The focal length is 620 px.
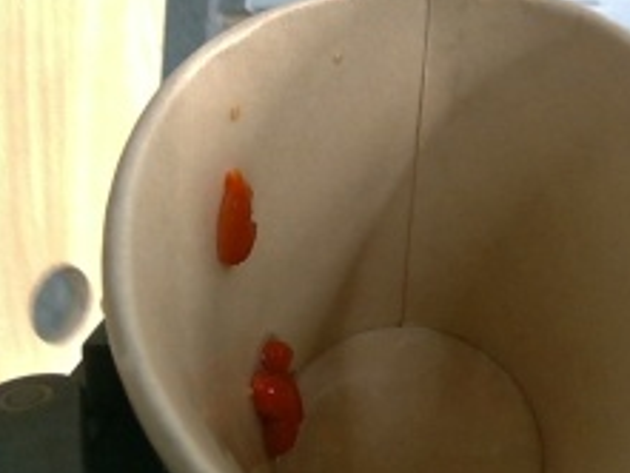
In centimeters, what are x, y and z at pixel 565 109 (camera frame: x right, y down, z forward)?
(4.3, -2.2, 10.3)

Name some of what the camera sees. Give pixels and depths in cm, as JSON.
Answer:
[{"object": "tilted paper cup", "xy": [437, 280], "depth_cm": 15.7}]

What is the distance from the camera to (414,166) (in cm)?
13.3

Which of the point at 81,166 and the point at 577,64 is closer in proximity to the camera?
the point at 577,64

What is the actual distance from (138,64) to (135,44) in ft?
0.044

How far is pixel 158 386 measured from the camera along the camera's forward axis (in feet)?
0.209

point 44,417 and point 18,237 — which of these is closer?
point 44,417

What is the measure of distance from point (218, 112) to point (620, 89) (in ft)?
0.198

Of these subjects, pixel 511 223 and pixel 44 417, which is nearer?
pixel 44 417

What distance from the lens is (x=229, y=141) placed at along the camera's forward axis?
0.315 feet

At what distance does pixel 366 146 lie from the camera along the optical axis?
125 mm

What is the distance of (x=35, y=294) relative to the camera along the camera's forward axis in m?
0.377

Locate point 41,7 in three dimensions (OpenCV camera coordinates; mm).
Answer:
(-154, -130, 359)

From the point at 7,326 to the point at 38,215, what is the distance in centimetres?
6.6

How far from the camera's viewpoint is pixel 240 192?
0.340 ft

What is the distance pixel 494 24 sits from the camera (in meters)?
0.102

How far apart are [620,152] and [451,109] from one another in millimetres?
37

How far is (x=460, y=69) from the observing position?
113mm
